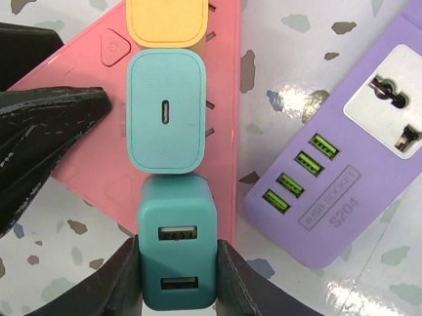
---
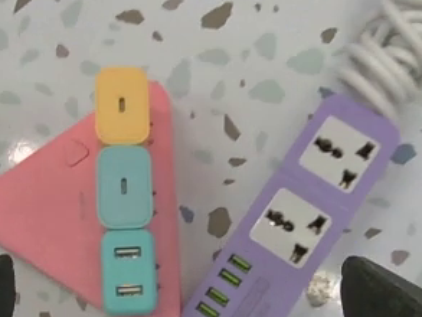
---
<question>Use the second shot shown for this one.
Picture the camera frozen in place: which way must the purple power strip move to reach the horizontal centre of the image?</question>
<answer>left</answer>
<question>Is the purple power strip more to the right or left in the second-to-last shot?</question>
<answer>right</answer>
